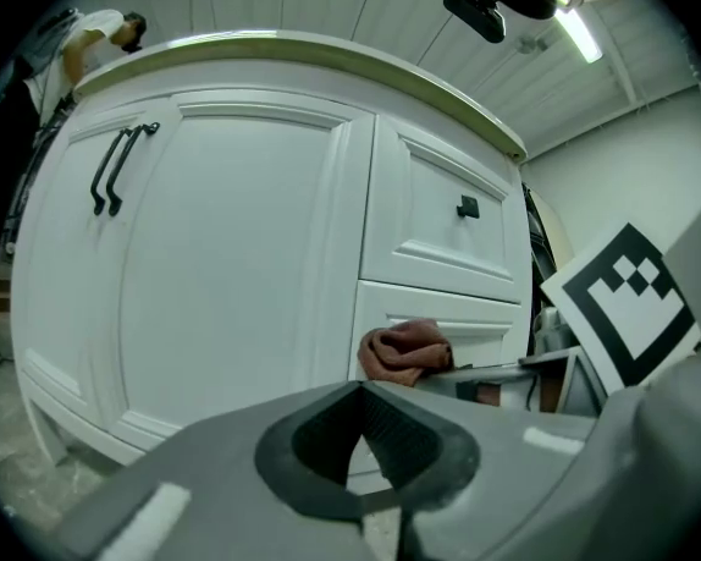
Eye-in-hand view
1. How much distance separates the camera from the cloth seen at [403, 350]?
Measured from the camera, the cloth seen at [403, 350] is 126 millimetres away.
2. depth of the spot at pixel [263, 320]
The photo places the spot at pixel [263, 320] at a depth of 154 millimetres.
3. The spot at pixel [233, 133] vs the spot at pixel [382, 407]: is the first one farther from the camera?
yes
